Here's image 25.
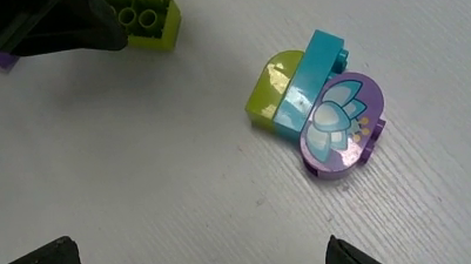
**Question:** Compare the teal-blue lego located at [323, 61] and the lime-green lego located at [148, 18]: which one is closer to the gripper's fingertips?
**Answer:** The teal-blue lego

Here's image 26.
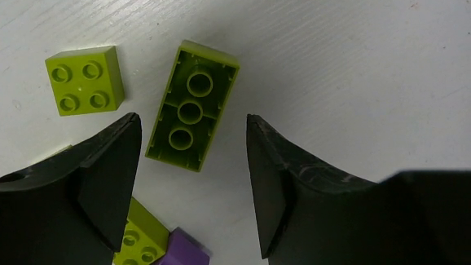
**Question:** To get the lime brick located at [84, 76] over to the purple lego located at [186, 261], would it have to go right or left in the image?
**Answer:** Right

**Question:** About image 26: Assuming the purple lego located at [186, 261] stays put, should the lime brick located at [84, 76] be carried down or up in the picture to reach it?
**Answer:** Down

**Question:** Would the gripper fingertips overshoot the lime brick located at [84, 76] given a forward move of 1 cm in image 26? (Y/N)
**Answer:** N

